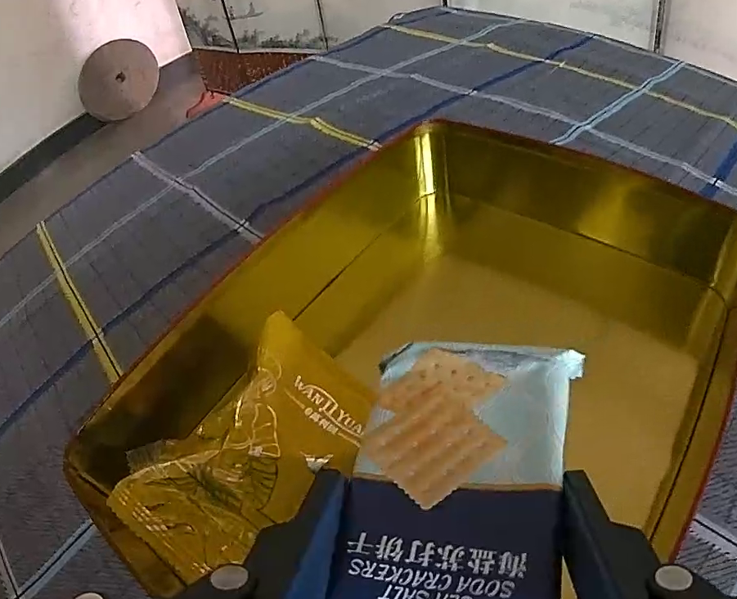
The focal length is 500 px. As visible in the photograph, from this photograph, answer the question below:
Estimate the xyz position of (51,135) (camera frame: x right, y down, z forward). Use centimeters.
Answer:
(-176.4, -91.8, 225.2)

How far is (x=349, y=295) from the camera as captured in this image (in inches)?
9.25

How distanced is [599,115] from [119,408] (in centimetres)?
35.4

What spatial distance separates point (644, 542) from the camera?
0.073m

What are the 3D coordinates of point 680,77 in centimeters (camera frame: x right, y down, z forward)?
(28.3, -22.1, 37.6)

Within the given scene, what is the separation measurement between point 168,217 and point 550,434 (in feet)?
0.967

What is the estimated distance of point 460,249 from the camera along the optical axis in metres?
0.245

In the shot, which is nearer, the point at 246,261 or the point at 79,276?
the point at 246,261

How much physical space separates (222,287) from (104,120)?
2.813 metres

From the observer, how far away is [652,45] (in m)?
0.789

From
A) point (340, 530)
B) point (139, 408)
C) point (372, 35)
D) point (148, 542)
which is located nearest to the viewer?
point (340, 530)

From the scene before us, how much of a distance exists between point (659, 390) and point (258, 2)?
1746mm

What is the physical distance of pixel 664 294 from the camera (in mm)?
202

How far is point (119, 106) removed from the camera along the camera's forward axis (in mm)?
2361

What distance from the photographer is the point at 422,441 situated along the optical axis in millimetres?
116

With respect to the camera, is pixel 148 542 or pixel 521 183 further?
pixel 521 183

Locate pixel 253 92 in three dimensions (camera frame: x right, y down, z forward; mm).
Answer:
(-119, -206, 463)

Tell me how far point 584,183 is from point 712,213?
2.43 inches

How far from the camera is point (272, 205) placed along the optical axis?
305 millimetres

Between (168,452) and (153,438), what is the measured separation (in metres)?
0.023

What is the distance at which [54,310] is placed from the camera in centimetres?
28.4

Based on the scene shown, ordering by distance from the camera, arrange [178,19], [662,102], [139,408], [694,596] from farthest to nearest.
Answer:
[178,19], [662,102], [139,408], [694,596]
